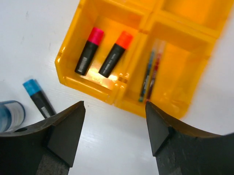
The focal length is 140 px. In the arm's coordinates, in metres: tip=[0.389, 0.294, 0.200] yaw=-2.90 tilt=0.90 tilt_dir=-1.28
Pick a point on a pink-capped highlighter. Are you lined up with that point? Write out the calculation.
Pink-capped highlighter: at (89, 50)
Going straight down, the gripper lands at: (121, 98)
Gap right in the picture ≈ -0.070 m
Gap up in the picture ≈ 0.100 m
Picture right, in the arm's axes = (cos(yaw), sin(yaw)) = (cos(-2.90), sin(-2.90)) = (-0.971, -0.239)
Picture up, in the arm's axes = (-sin(yaw), cos(yaw)) = (0.239, -0.971)
Move = gap right × picture right + gap up × picture up = -0.070 × (-0.971, -0.239) + 0.100 × (0.239, -0.971) = (0.092, -0.080) m
Goal = tip + move = (0.389, 0.294) + (0.092, -0.080) = (0.481, 0.214) m
Length of the move = √(0.092² + (-0.080)²) = 0.122 m
Lined up (within 0.02 m)? 0.122 ≥ 0.02, so no
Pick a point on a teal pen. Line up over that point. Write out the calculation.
Teal pen: at (147, 78)
Going straight down, the gripper lands at: (121, 98)
Gap right in the picture ≈ 0.054 m
Gap up in the picture ≈ 0.042 m
Picture right, in the arm's axes = (cos(yaw), sin(yaw)) = (cos(-2.90), sin(-2.90)) = (-0.971, -0.239)
Picture up, in the arm's axes = (-sin(yaw), cos(yaw)) = (0.239, -0.971)
Move = gap right × picture right + gap up × picture up = 0.054 × (-0.971, -0.239) + 0.042 × (0.239, -0.971) = (-0.042, -0.054) m
Goal = tip + move = (0.389, 0.294) + (-0.042, -0.054) = (0.347, 0.240) m
Length of the move = √((-0.042)² + (-0.054)²) = 0.068 m
Lined up before the move (within 0.02 m)? 0.068 ≥ 0.02, so no
